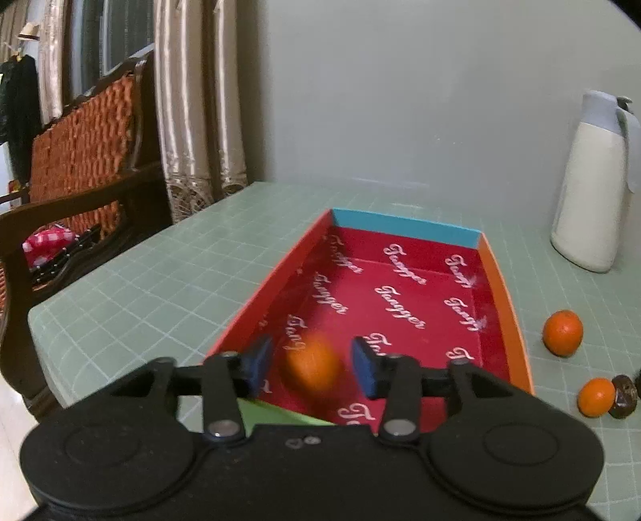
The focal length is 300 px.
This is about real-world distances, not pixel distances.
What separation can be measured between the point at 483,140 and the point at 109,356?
1.996 feet

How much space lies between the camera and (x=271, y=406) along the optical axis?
0.11 metres

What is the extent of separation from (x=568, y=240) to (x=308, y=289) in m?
0.39

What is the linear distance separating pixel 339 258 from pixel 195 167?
1.382 ft

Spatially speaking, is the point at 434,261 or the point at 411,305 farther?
the point at 434,261

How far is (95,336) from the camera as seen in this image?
219 millimetres

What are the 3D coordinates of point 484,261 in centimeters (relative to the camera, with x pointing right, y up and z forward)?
(15.6, 0.7, 24.2)

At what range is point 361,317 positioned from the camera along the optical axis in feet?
0.82

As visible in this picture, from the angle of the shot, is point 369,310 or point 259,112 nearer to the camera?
point 369,310

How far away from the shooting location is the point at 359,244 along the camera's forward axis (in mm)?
321

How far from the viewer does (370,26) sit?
1.366ft

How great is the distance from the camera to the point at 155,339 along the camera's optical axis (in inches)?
8.83

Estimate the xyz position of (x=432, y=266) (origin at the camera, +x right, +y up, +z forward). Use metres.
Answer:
(0.126, 0.004, 0.303)

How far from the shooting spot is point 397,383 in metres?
0.08

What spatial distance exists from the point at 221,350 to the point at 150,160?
0.69 m

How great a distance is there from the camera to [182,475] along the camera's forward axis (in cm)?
4.2

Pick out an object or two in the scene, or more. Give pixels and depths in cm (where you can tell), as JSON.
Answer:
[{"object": "blurred orange", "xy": [313, 367]}, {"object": "red-lined box", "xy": [405, 227], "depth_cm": 29.6}, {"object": "wooden chair", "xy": [80, 160], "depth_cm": 74.8}]

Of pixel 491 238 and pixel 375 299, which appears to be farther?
pixel 491 238
